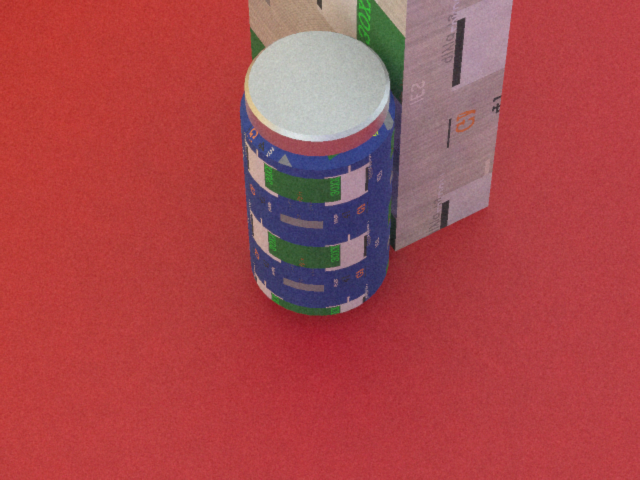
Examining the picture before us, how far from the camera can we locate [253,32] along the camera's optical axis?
99.9cm

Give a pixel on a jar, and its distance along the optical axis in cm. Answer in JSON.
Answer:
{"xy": [318, 171], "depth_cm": 80.9}

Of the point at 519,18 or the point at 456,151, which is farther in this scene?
the point at 519,18

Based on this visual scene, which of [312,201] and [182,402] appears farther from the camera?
[182,402]

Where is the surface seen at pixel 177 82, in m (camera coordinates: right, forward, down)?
(-0.085, 1.015, -0.094)

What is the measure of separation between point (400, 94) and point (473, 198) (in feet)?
0.417

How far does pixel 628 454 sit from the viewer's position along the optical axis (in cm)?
86.7

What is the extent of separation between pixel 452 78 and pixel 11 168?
0.279 meters

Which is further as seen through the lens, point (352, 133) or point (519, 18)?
point (519, 18)

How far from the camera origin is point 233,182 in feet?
3.185

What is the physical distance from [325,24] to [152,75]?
0.168m

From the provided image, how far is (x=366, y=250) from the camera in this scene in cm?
87.7

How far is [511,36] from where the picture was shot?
103.4 centimetres

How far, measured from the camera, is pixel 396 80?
2.730ft

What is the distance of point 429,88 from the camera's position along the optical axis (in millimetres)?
841

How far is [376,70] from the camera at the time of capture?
0.818 meters

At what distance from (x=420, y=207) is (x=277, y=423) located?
14.2 centimetres

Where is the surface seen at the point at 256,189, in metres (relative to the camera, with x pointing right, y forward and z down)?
(-0.032, 0.846, -0.025)
